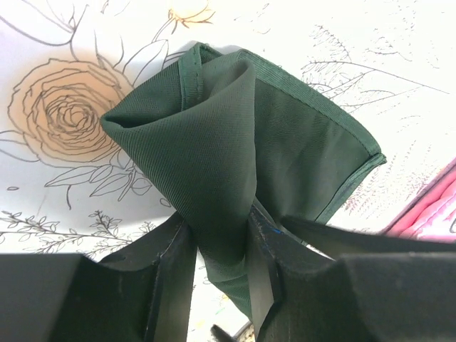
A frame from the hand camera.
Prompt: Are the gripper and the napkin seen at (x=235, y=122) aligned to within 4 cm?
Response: nope

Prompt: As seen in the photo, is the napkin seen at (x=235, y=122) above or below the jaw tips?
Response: above

